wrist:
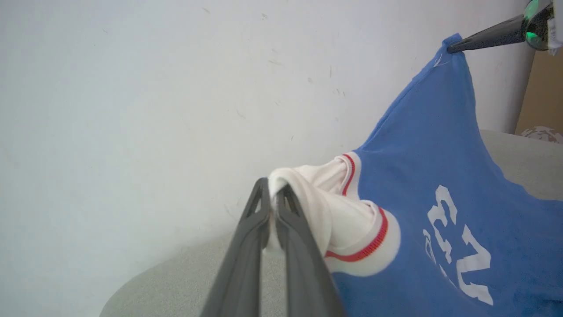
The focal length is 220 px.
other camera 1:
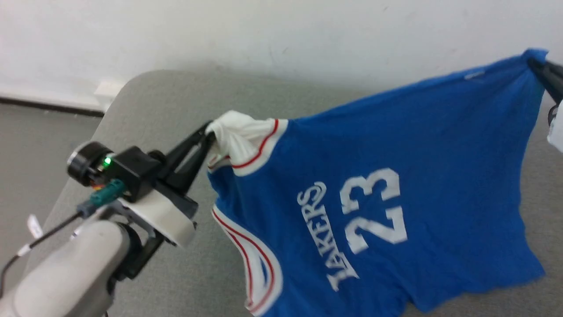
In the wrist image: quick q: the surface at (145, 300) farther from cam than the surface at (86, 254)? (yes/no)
No.
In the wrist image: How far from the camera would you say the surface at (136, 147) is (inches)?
20.3
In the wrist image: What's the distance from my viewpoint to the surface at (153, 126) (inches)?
20.1
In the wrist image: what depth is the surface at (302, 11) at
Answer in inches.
20.4
